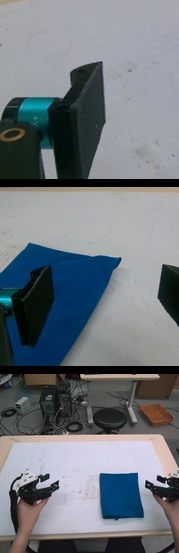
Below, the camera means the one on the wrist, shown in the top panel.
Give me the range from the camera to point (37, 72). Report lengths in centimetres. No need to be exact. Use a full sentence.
The image puts point (37, 72) at a depth of 30 cm.
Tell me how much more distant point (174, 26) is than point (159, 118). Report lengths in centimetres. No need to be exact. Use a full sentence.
The depth gap between point (159, 118) and the farther point (174, 26) is 11 cm.
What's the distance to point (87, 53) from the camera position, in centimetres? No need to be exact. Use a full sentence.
From the lens, point (87, 53) is about 32 cm away.
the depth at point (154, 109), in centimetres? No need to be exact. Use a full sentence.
The camera is separated from point (154, 109) by 25 cm.
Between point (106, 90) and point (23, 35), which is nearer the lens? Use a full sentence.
Of point (23, 35) and point (106, 90), the camera is closer to point (106, 90).
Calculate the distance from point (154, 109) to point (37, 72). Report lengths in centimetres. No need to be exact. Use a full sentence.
Measured point to point, point (154, 109) and point (37, 72) are 12 cm apart.
